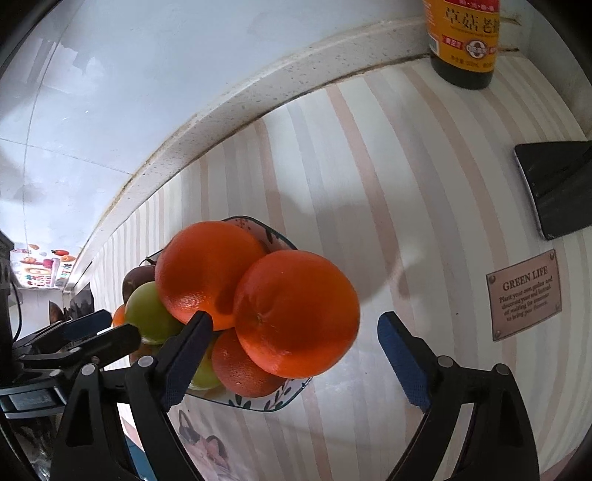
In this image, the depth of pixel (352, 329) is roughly 93 mm.
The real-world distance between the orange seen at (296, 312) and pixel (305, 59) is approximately 202 mm.
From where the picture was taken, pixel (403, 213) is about 142 mm away.
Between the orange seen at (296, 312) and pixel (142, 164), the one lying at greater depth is pixel (142, 164).
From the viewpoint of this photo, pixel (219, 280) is 121 mm away.
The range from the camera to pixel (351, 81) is 166 mm.
